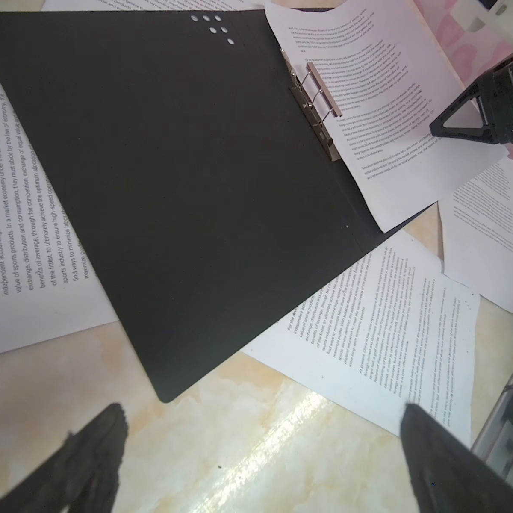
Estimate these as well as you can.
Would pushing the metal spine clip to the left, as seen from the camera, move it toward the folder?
yes
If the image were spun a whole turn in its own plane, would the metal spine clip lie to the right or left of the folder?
right
